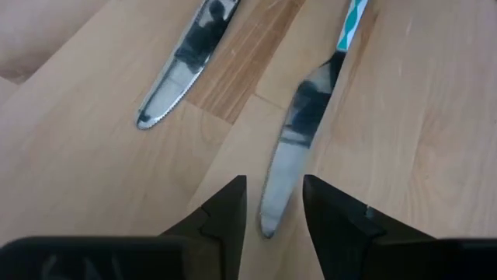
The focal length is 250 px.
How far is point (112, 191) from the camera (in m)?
0.10
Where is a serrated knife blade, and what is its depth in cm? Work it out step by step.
Pixel: (314, 90)
Edges: (289, 108), (320, 120)
Size in pixels = sqrt((320 - 289)^2 + (120 - 108)^2) = 33 px
Physical size: about 1.7 cm
Distance = focal length * physical size / size in pixels = 250 * 1.7 / 33 = 12.9 cm
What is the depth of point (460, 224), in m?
0.12
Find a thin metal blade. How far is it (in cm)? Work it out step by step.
Pixel: (185, 65)
Edges: (172, 54), (201, 71)
Size in pixels = sqrt((201 - 172)^2 + (71 - 54)^2) = 34 px
Physical size: about 1.8 cm
Distance = focal length * physical size / size in pixels = 250 * 1.8 / 34 = 13.2 cm
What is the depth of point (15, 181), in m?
0.10
